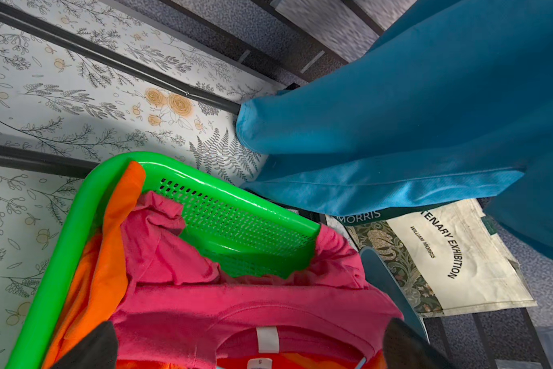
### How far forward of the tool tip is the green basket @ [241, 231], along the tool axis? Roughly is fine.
Estimated 0.24 metres.

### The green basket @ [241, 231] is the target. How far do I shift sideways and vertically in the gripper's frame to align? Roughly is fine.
Move the gripper 0.01 metres to the left and 0.14 metres down.

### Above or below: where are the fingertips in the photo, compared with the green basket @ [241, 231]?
In the photo, the fingertips are below the green basket @ [241, 231].

